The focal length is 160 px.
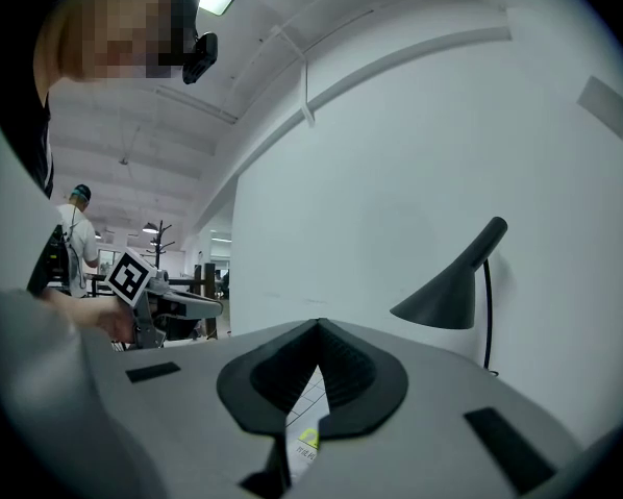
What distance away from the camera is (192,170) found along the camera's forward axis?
325.0 cm

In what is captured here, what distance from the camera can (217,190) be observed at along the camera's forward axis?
189.6cm

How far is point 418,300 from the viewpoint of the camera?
23.0 centimetres

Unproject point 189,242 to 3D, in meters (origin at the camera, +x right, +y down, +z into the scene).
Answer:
(-3.917, -0.196, 4.339)

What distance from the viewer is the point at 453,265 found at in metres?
0.231

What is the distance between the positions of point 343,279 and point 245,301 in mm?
862

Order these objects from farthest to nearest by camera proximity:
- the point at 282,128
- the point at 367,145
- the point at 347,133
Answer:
1. the point at 282,128
2. the point at 347,133
3. the point at 367,145

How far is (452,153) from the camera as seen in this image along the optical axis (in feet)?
1.068

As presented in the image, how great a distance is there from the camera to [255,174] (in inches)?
46.96

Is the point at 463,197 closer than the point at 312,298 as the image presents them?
Yes

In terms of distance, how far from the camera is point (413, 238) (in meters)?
0.415

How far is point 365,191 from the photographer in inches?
21.08

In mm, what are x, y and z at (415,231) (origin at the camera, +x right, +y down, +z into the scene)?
(309, -51, 412)

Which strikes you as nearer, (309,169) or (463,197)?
(463,197)

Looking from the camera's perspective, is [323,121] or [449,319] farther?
[323,121]

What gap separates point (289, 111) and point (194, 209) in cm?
377.8

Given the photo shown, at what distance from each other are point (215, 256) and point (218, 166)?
128.50 inches

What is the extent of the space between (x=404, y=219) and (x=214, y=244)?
5235 mm

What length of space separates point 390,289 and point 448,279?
0.245 meters

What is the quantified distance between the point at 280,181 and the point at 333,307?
77.7 cm

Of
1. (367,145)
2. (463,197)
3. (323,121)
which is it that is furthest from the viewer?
(323,121)

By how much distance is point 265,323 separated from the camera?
90.9 centimetres

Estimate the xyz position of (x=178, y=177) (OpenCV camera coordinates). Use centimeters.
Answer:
(-353.0, -184.2, 322.1)
